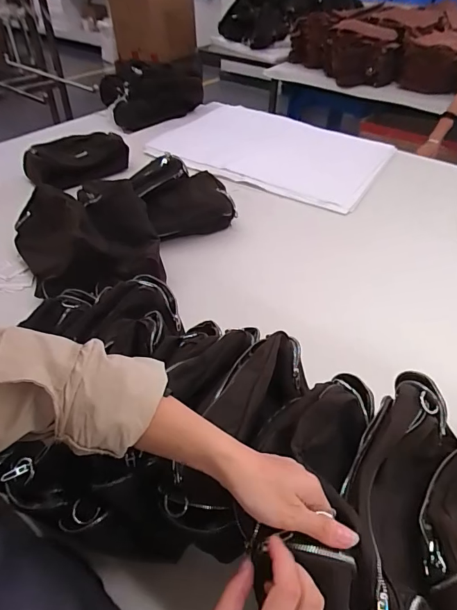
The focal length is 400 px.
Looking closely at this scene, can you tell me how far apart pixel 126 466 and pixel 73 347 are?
0.153 m

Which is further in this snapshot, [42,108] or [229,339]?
[42,108]

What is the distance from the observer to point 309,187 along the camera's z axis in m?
1.599

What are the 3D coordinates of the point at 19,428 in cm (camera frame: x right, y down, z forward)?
(-16.5, 9.7, 31.3)

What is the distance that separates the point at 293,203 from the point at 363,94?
1772 mm

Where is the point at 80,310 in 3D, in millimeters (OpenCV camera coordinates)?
(-225, 9, 604)

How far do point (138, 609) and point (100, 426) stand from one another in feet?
0.890

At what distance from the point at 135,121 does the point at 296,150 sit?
68.6 cm

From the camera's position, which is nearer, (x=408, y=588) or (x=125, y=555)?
(x=408, y=588)

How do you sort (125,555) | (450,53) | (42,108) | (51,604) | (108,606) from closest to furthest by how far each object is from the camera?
(51,604) → (108,606) → (125,555) → (450,53) → (42,108)

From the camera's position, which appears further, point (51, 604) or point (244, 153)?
point (244, 153)

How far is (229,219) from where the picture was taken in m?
1.020

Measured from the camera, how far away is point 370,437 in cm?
47.7

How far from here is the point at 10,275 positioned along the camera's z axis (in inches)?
33.89

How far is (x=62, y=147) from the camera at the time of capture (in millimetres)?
1222

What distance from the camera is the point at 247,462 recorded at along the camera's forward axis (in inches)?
13.52

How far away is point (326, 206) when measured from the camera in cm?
111.5

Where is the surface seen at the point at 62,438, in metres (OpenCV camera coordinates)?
(-0.140, 0.113, 0.336)

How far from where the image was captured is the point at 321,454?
0.487 metres

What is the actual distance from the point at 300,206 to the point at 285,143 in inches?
24.47

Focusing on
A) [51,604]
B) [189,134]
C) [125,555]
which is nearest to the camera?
[51,604]

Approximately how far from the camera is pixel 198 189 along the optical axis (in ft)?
3.289

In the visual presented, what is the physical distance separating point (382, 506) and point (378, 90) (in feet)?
8.490
